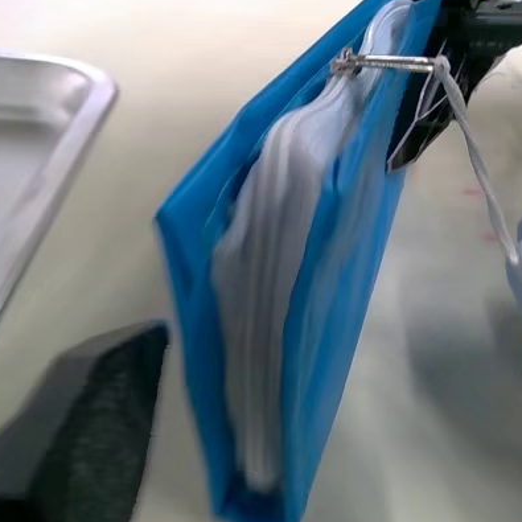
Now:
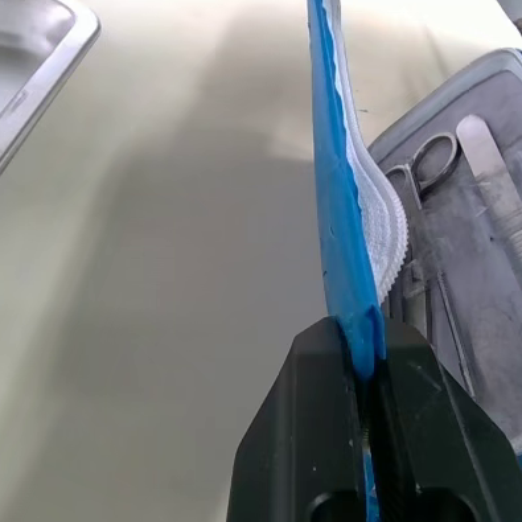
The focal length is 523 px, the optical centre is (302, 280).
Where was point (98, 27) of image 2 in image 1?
[116, 90]
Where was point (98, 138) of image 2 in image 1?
[125, 210]
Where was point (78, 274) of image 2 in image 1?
hidden
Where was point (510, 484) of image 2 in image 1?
on the gripper
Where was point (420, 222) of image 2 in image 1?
hidden
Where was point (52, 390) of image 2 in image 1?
out of view
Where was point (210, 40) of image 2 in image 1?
[233, 87]
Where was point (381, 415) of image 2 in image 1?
on the gripper
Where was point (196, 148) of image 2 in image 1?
hidden
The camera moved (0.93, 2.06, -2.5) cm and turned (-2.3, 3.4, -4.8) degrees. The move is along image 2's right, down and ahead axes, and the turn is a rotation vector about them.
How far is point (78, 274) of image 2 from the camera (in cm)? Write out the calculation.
In image 1: hidden, so can't triangulate
Estimated depth ≈ 17.9 cm
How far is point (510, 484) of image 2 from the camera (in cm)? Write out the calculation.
In image 1: it moves with the camera, so can't triangulate
Estimated depth ≈ 6.0 cm
